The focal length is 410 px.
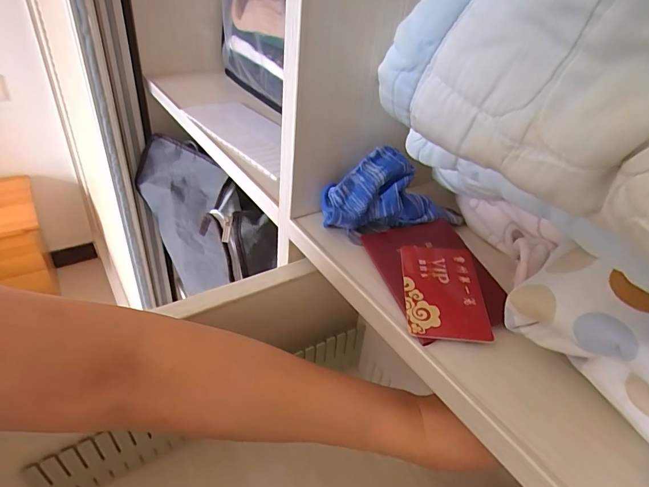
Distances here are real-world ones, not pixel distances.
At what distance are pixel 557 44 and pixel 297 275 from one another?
260 mm

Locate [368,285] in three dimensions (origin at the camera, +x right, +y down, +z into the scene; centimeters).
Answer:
(3.2, 3.1, 30.0)

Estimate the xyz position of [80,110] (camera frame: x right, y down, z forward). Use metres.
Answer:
(-0.738, -0.402, 1.237)

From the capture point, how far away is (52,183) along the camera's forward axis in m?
1.472

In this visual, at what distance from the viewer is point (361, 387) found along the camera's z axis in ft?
0.953

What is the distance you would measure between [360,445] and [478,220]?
0.208m

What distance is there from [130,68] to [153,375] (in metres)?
0.565

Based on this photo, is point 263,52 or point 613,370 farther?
point 263,52

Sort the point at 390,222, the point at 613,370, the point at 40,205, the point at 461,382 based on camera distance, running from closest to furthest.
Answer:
1. the point at 613,370
2. the point at 461,382
3. the point at 390,222
4. the point at 40,205

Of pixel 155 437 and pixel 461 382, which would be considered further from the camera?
pixel 155 437

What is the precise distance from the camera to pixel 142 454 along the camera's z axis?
363 mm

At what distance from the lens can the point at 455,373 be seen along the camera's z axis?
245 millimetres

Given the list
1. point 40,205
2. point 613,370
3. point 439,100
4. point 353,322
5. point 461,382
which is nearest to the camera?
point 439,100

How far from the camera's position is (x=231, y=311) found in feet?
1.111

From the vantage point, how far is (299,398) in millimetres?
269

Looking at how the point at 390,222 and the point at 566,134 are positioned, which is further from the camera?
the point at 390,222

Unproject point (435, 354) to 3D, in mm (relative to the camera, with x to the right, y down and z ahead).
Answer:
(69, 69, 255)

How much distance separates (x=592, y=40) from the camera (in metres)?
0.147

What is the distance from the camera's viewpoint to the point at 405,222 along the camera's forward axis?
345mm

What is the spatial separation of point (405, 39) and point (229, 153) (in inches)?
12.17

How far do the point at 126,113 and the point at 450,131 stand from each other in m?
0.655

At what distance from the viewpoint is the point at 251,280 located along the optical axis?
351mm

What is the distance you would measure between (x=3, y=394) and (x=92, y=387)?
0.041 meters
